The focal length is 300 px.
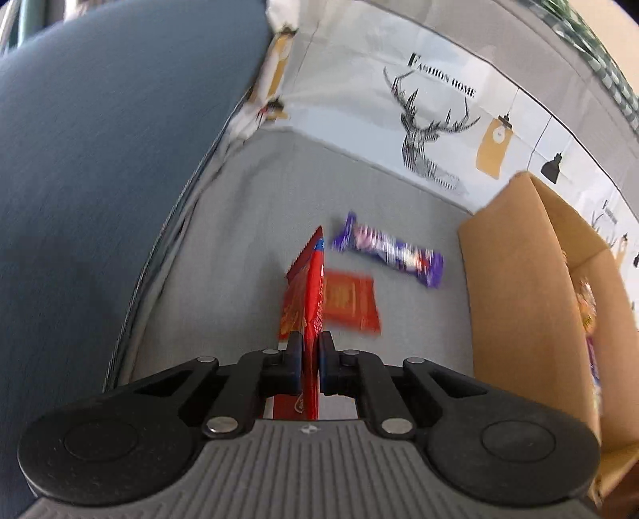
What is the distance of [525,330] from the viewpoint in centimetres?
21.4

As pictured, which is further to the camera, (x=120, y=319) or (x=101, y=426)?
(x=120, y=319)

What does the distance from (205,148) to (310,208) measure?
11.9 centimetres

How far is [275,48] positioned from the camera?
287 millimetres

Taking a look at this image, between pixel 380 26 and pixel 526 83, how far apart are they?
0.968 feet

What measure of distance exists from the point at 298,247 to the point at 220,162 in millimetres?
122

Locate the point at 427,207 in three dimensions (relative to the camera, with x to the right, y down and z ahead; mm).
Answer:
(154, -79, 365)

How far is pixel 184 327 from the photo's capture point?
0.195 metres

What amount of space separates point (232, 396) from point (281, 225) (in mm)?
216

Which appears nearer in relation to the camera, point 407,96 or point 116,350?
point 116,350

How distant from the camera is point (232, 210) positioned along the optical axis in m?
0.265

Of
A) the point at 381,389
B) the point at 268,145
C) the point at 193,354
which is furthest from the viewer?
the point at 268,145

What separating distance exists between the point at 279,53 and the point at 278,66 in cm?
2.0

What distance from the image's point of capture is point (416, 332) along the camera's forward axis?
10.28 inches

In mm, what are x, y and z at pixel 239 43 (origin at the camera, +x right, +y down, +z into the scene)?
(-71, -222, 226)

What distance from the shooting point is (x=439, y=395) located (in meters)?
0.071

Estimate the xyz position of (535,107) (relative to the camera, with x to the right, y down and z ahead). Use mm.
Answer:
(433, -308, 384)

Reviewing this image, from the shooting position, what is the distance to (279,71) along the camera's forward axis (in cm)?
32.8

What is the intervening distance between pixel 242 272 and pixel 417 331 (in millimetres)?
167

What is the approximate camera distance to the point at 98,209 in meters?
0.104

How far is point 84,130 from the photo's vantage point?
0.297 feet

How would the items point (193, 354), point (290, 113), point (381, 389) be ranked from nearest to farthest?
point (381, 389)
point (193, 354)
point (290, 113)
